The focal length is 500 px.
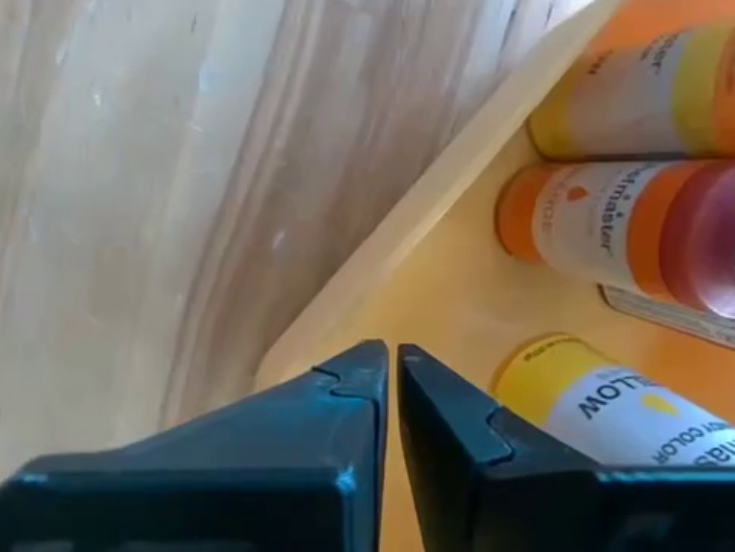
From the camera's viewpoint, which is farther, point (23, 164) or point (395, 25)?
point (395, 25)

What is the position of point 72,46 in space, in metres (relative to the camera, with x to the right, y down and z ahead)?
(-0.078, -0.061, 0.127)

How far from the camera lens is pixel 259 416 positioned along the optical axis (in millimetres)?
60

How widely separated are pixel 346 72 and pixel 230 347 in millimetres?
93

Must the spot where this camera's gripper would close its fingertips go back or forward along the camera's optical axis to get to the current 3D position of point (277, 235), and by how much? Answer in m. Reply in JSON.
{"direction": "forward", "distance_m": 0.044}

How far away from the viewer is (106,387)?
0.15 m

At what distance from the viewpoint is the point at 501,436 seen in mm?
65

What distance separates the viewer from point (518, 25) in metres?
0.17

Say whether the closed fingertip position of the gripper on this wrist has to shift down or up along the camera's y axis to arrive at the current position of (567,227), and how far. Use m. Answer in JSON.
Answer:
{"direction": "up", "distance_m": 0.032}

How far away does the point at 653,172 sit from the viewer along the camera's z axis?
4.95 inches

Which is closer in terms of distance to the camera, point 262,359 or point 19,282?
point 19,282

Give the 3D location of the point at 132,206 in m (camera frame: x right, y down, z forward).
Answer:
(-0.067, -0.020, 0.139)

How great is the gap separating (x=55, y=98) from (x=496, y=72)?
13.3cm

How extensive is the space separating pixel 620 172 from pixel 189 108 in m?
0.12

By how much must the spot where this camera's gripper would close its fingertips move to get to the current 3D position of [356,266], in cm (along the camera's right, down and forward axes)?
(-1.0, -2.1, 3.7)

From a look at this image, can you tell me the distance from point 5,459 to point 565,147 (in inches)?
7.65

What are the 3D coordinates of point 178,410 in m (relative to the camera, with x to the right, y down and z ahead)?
(-0.060, 0.042, 0.155)

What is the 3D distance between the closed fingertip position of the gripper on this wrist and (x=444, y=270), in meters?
0.07

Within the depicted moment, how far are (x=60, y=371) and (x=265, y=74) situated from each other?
0.11m

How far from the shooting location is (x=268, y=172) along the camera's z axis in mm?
149

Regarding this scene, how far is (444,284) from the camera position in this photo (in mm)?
170

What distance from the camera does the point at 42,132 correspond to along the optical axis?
0.13 m

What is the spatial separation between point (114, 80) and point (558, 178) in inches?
5.12

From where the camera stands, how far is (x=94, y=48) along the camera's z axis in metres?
0.13

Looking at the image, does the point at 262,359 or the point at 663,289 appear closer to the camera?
the point at 663,289
